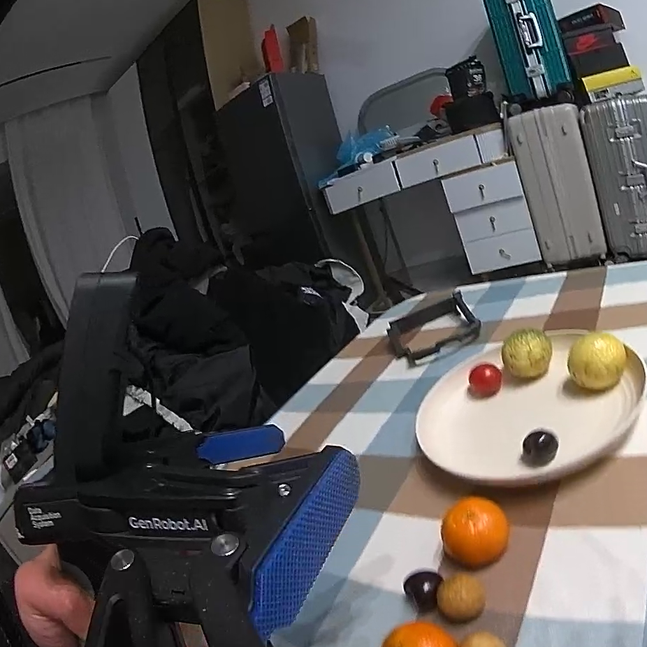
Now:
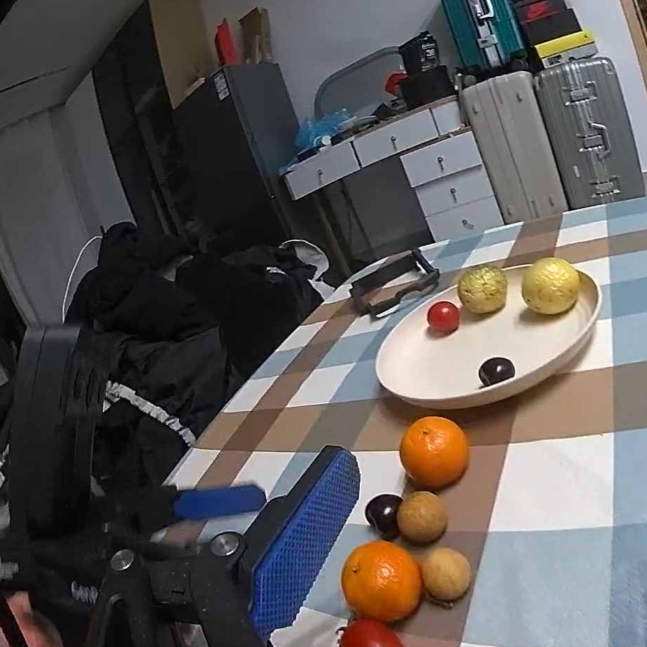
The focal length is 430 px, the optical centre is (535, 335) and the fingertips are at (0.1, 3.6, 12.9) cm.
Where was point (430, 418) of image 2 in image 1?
[473, 500]
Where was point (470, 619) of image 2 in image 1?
out of view
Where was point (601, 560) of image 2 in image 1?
out of view
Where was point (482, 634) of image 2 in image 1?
out of view
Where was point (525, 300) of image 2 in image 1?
[569, 371]
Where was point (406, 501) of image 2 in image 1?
[447, 582]
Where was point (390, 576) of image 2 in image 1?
out of view
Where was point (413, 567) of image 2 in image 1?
out of view
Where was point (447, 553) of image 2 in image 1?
[486, 637]
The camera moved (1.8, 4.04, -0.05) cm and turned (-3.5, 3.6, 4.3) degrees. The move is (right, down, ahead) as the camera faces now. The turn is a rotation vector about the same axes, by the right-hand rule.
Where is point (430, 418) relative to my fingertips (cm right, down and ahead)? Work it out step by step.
Match in image 1: (473, 500)
Lens distortion: too large to triangulate
Depth ≈ 25.9 cm
Right of the camera ≈ -6.6 cm
Down from the camera ≈ 5.2 cm
From the fingertips = (right, down, depth) - fingertips = (-6.6, 5.2, 25.9) - (0.1, 3.6, 12.9) = (-6.7, 1.6, 13.0) cm
Between the fingers? no
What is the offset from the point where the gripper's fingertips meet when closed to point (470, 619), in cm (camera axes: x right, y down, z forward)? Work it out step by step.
Match in image 1: out of view, so can't triangulate
Depth ≈ 17.2 cm
Right of the camera ≈ -3.1 cm
Down from the camera ≈ 13.7 cm
From the fingertips = (right, down, depth) - fingertips = (-3.1, 13.7, 17.2) - (0.1, 3.6, 12.9) = (-3.2, 10.1, 4.3) cm
Between the fingers? no
